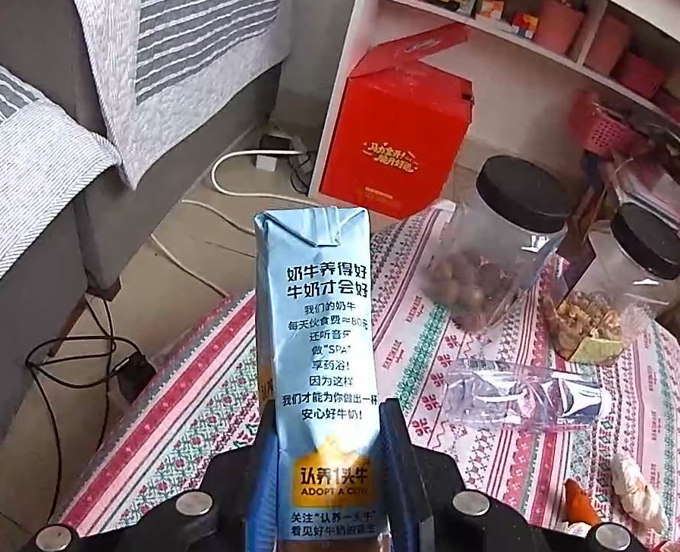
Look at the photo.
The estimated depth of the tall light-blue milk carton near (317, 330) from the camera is 110 mm.
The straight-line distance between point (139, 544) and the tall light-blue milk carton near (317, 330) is 64 mm.
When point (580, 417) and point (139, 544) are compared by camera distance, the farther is point (580, 417).
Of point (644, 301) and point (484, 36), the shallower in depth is point (644, 301).
